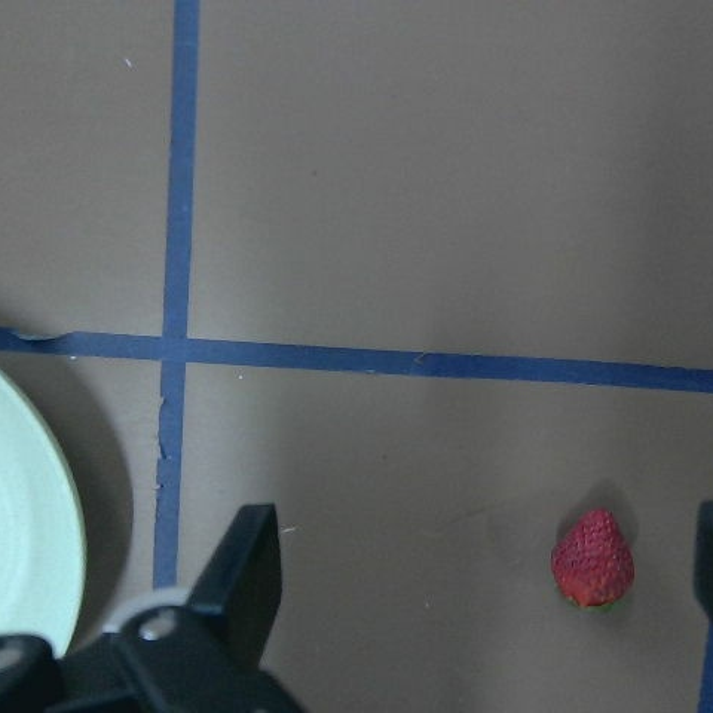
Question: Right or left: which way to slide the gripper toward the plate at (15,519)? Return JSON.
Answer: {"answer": "left"}

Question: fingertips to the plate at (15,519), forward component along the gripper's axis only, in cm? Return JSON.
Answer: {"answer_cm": 10.6}

